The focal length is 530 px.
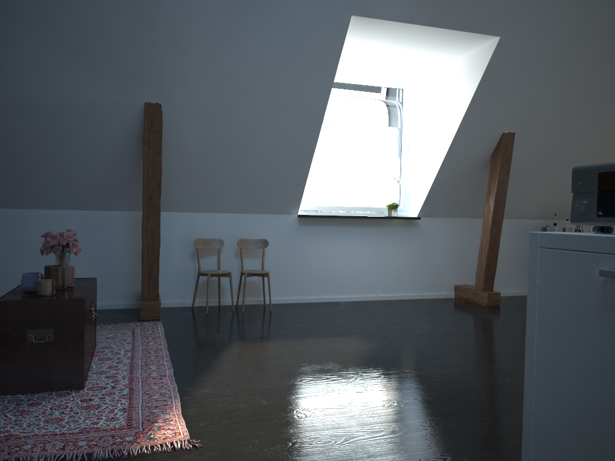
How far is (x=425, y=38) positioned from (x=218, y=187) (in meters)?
2.39

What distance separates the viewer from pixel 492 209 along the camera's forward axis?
5700 mm

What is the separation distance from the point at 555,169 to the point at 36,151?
540cm

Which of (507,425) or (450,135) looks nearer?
(507,425)

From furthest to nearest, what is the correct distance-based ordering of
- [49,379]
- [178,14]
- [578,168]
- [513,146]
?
[513,146] → [178,14] → [49,379] → [578,168]

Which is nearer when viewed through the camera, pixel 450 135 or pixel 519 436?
pixel 519 436

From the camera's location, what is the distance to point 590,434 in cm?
147

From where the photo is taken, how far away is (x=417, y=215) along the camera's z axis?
614 centimetres

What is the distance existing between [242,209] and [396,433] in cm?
350

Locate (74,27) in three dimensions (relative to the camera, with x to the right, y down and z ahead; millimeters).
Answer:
(-1716, -1499, 3926)

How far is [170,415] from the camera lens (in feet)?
8.16

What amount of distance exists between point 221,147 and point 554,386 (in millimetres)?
3867

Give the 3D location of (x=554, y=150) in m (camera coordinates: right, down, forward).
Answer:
(2.74, -0.89, 5.91)

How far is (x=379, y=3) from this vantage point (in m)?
4.31

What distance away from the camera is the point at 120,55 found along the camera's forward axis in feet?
13.6

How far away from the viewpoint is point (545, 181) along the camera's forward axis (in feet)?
20.4

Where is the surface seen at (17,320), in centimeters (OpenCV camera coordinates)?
(-149, 46, 273)

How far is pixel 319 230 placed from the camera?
580 centimetres

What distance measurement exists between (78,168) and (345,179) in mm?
18082

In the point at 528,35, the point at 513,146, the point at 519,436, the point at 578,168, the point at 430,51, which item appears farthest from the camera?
the point at 513,146

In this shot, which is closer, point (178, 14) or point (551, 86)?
point (178, 14)

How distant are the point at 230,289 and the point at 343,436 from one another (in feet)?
11.0

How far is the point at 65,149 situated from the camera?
15.1 feet
